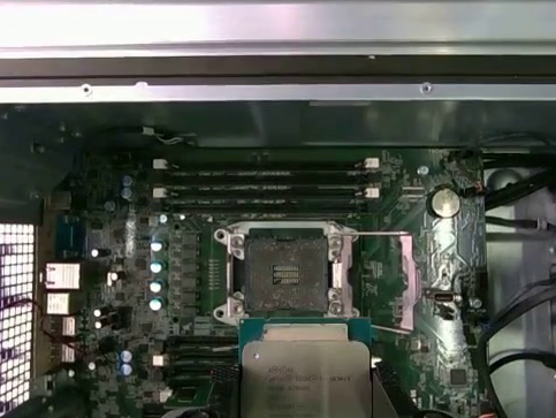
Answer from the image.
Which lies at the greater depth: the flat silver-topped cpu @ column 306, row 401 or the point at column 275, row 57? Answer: The point at column 275, row 57 lies farther out.
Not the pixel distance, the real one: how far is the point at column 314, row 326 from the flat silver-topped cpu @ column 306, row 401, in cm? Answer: Roughly 2.4 cm.
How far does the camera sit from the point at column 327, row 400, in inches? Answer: The depth is 5.9 in.
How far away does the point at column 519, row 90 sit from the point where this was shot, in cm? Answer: Around 18.0 cm.
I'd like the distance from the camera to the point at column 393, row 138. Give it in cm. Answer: Maybe 31.1 cm.
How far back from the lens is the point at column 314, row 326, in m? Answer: I'd estimate 0.158 m.
